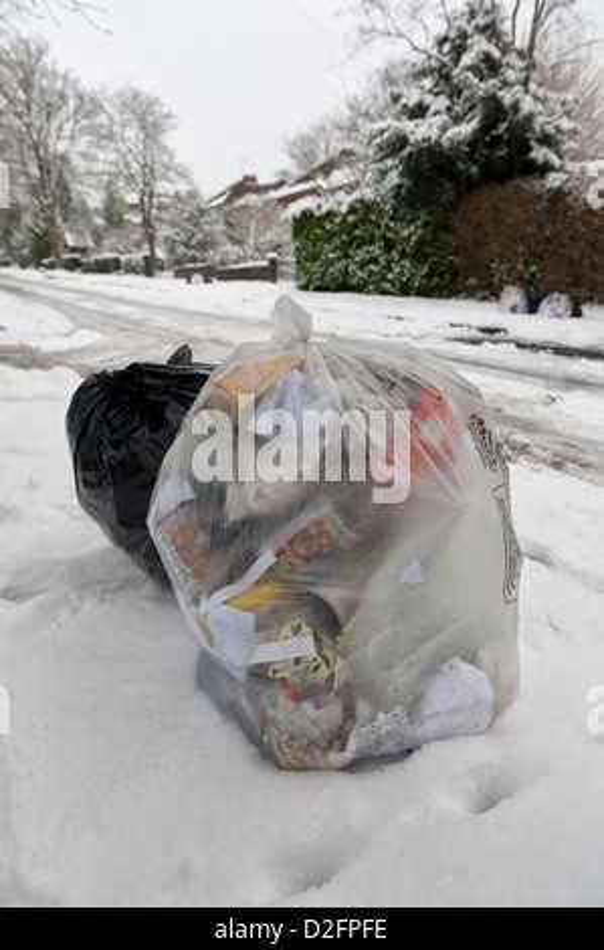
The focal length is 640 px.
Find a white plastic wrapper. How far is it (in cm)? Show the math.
Location: (344, 548)
Edge pixels: (283, 298), (392, 750)
Size in the image = √((392 - 283)² + (750 - 298)²) = 465 px
Physical size ≈ 72.4 cm
Distance from the camera = focal length × physical size / size in the image = 640 × 72.4 / 465 = 99.6 cm
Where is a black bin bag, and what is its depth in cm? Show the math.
Location: (130, 445)
Edge pixels: (112, 540), (146, 364)
Size in the image = √((146 - 112)² + (540 - 364)²) = 179 px
Physical size ≈ 37.3 cm
Distance from the camera = focal length × physical size / size in the image = 640 × 37.3 / 179 = 133.4 cm
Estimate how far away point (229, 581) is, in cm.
99.4
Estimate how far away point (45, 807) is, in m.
0.99
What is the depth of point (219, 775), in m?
1.04
